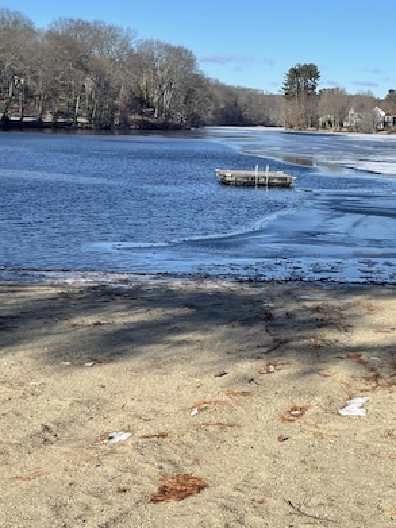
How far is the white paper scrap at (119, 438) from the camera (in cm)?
426.2
